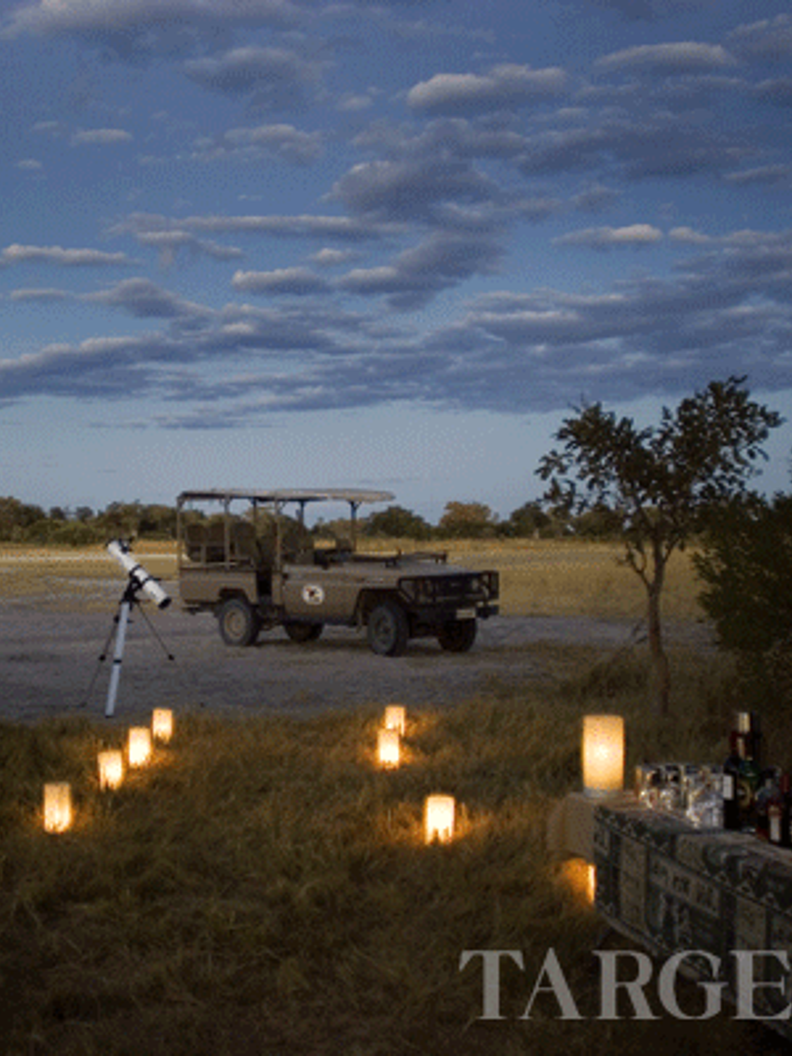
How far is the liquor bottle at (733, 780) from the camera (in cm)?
462.5
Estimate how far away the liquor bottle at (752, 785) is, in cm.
476.6
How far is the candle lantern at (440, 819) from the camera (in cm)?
637.9
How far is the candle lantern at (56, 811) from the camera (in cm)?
668.4
